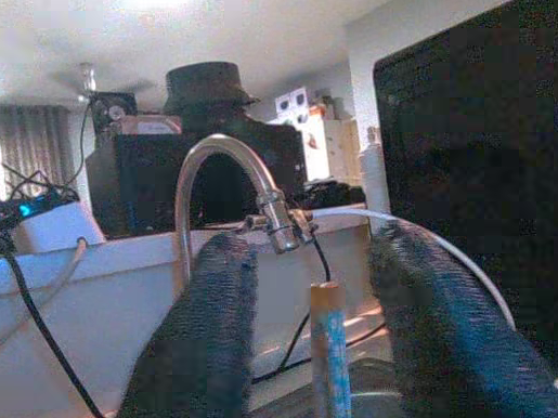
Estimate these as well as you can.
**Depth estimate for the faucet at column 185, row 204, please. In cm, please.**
50.6

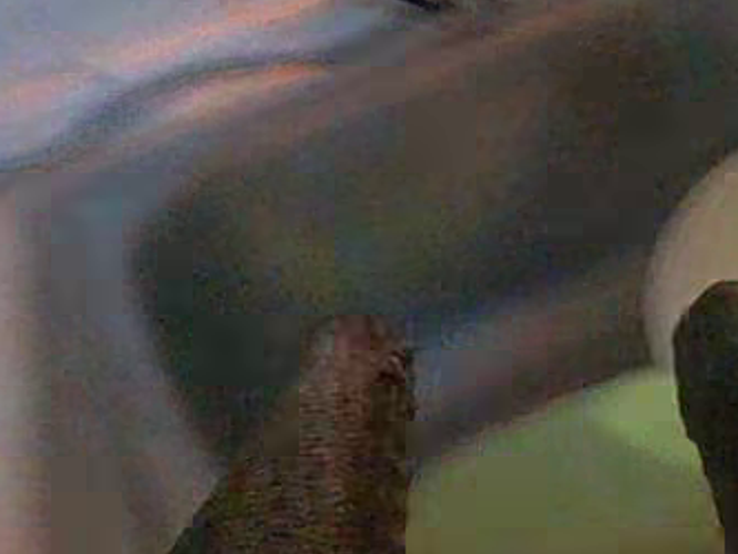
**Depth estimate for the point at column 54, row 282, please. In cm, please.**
30.9

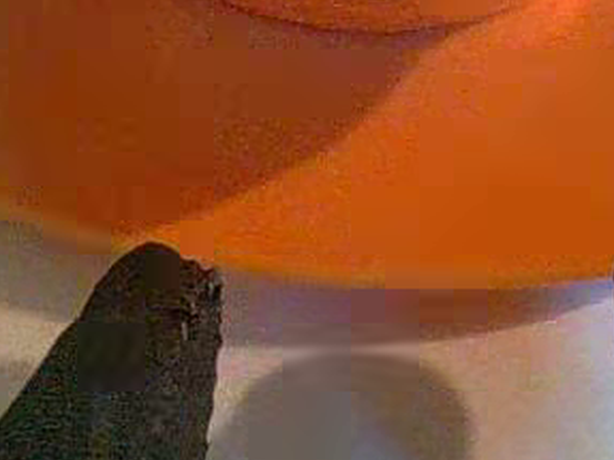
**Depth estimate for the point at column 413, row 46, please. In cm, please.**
16.0

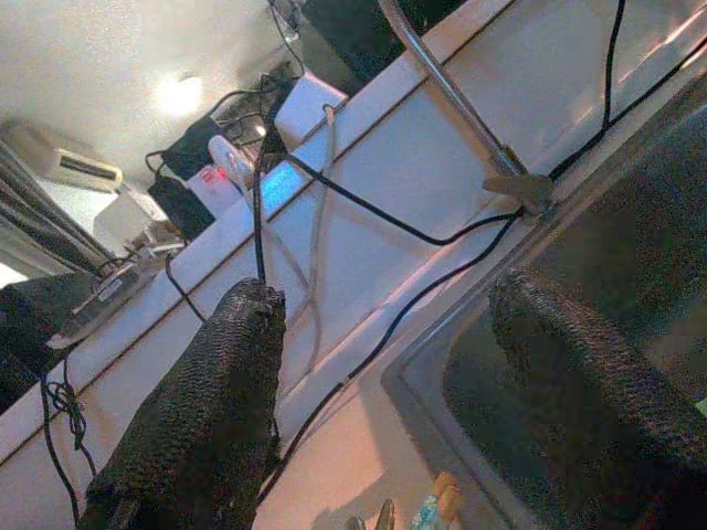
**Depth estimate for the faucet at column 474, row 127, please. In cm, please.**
48.3

